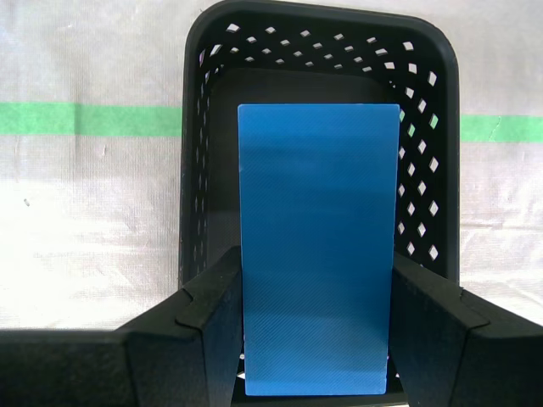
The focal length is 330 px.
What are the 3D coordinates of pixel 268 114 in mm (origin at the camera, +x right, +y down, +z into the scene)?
(-3, -23, 84)

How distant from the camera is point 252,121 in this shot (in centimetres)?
8.4

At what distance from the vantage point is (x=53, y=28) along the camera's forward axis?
0.638 feet

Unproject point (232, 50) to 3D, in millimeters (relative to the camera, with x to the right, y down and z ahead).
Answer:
(-27, -89, 187)

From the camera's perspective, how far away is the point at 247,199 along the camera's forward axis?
0.087 meters

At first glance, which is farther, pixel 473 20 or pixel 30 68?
pixel 473 20

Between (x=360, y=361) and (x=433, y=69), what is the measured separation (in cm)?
15.9

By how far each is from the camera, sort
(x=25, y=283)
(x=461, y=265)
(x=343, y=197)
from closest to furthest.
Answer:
(x=343, y=197)
(x=25, y=283)
(x=461, y=265)

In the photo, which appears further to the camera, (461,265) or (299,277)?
(461,265)

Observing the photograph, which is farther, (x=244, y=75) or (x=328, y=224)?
(x=244, y=75)

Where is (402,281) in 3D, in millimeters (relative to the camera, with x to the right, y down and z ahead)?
(30, 18, 80)

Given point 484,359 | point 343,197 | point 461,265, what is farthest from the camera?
point 461,265

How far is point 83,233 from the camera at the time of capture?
19.6 centimetres

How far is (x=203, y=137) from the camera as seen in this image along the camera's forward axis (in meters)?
0.184

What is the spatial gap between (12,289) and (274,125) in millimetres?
198

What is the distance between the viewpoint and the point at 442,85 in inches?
6.91

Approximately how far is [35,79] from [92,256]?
0.360ft

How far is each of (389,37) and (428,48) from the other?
2.2cm

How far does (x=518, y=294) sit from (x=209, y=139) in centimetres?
24.5

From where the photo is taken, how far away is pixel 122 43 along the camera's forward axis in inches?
7.88

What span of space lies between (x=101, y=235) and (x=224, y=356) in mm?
158

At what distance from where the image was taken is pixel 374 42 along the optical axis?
183 millimetres

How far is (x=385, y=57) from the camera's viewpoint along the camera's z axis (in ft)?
0.640
